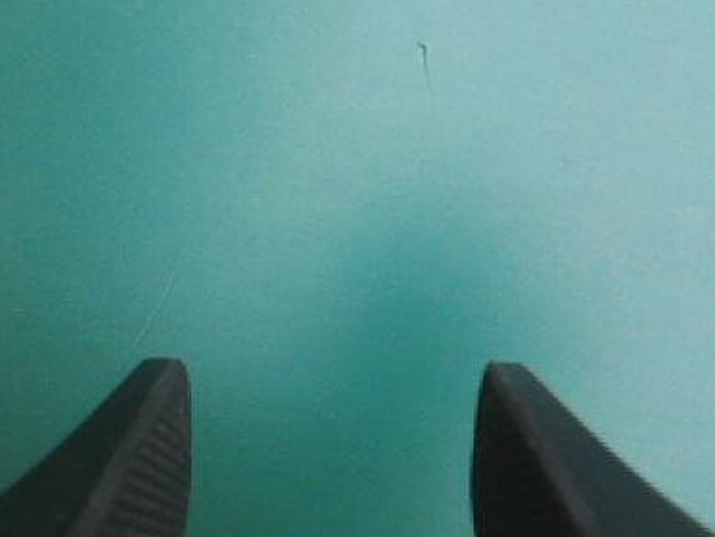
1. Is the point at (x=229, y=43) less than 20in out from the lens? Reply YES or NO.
YES
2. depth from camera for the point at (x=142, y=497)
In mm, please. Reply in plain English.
Seen from the camera, the point at (x=142, y=497) lies at a depth of 97mm.
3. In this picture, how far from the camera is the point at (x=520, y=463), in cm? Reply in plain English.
The point at (x=520, y=463) has a depth from the camera of 10.1cm.
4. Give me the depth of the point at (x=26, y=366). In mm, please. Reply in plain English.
The depth of the point at (x=26, y=366) is 266mm.
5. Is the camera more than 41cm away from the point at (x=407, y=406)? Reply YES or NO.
NO
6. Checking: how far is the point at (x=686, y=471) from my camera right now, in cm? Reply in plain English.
The point at (x=686, y=471) sits 25.4cm from the camera.
